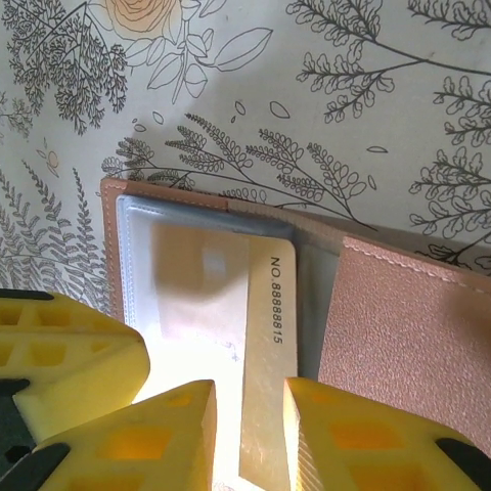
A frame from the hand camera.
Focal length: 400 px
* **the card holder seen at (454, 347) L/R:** right
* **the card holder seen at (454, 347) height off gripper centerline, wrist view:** 1.5 cm up
